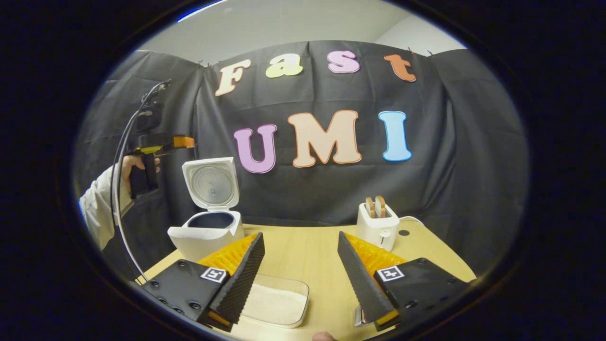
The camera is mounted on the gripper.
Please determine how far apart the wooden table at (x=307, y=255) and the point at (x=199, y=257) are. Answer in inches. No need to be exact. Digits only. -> 15
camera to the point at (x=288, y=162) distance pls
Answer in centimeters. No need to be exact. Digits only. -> 82
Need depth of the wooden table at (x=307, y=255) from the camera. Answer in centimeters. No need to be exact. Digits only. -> 50
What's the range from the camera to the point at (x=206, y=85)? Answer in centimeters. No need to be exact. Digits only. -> 80
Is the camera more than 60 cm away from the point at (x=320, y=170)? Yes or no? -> yes
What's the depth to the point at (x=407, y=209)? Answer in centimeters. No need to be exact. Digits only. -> 71
